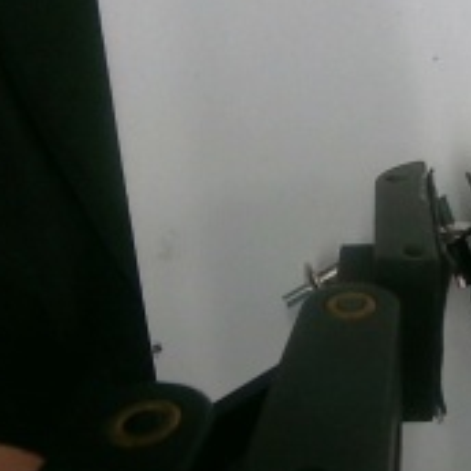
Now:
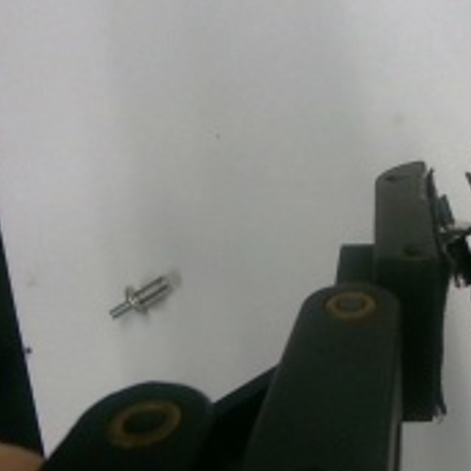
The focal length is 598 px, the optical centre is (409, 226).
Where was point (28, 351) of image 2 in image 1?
[157, 349]
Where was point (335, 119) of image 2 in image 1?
out of view
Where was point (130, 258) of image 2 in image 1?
[303, 225]
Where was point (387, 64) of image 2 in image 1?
out of view
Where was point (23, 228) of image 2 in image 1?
[155, 180]
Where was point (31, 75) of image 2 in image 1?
out of view
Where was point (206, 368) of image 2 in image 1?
hidden
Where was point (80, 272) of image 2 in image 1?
[233, 242]
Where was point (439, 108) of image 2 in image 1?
out of view
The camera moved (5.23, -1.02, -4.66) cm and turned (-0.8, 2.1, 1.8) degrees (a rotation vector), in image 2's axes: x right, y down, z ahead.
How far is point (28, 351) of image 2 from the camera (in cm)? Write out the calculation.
Match in image 1: (157, 349)
Lens distortion: small
Corrected for the turn = (157, 349) rotated by (0.8, -2.1, -1.8) degrees = (135, 351)
Shift in x = 135 - 28 = 107 px
Pixels from centre = 135 - 409 = -274 px
Depth = (focal length * move right - pixels from centre * move ahead) / shift = (598 * 5.23 - (-274) * (-4.66)) / 107 = (3127.54 - 1276.84) / 107 = 1850.7 / 107 = 17.3 cm
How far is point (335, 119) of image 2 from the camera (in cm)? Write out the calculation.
Match in image 1: out of view, so can't triangulate
Depth by eye: about 16.1 cm
